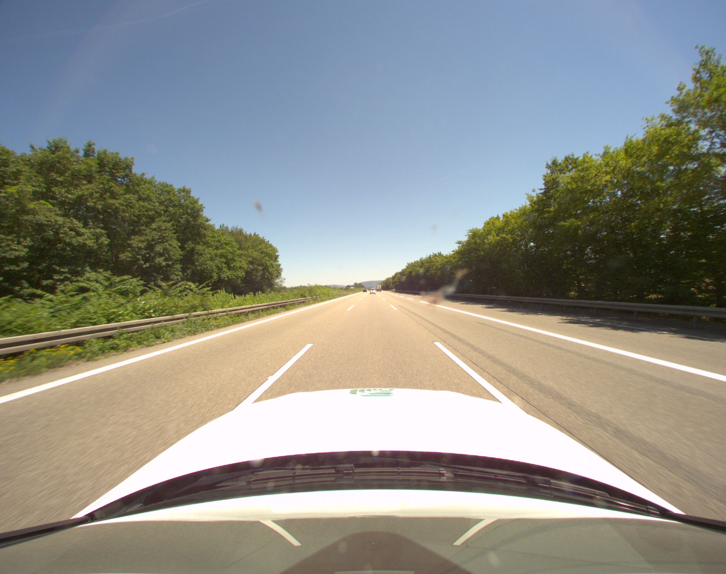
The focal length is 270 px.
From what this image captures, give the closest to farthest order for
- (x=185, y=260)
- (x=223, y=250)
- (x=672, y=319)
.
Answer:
(x=672, y=319) < (x=185, y=260) < (x=223, y=250)

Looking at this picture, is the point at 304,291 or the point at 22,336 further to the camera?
the point at 304,291

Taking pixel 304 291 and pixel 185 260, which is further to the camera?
pixel 185 260

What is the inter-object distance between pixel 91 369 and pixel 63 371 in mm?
502

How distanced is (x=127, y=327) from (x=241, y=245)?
57.8m

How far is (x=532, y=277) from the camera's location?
22.5m

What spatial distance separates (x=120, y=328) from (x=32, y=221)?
31759 mm

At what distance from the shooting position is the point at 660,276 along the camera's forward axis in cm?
1245

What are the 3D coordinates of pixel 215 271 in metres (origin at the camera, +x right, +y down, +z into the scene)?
(-26.15, -2.37, 46.68)

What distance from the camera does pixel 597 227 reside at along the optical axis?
13.8 metres

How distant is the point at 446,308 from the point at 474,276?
61.2ft

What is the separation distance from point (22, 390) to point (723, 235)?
1918 centimetres

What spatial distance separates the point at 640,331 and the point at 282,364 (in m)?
10.7

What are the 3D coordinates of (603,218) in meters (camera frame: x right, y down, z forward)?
(11.96, -3.35, 13.82)

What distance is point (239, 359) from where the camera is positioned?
6.00 m

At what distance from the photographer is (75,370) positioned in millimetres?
5366

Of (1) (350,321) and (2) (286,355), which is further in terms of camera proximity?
(1) (350,321)

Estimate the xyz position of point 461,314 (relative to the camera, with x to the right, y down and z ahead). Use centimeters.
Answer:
(511, 159, 1491)

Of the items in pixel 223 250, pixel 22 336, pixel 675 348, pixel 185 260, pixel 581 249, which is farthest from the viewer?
pixel 223 250

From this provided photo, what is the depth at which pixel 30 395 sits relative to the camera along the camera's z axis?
4080 mm

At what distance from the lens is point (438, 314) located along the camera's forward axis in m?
14.9

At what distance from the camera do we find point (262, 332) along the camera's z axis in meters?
9.68

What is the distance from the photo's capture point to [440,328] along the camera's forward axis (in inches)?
396
